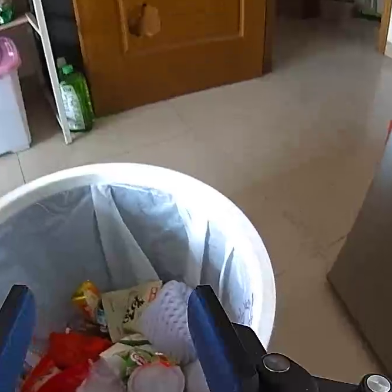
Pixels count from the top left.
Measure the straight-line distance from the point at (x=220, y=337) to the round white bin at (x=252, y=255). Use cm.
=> around 15.8 centimetres
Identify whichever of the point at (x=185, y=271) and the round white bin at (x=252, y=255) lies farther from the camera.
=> the point at (x=185, y=271)
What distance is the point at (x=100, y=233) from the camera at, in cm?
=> around 33.9 centimetres
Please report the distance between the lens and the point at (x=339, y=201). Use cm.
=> around 98.8 centimetres
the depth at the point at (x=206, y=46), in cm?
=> around 130.2 centimetres
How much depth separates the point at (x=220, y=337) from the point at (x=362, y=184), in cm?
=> around 96.2 centimetres
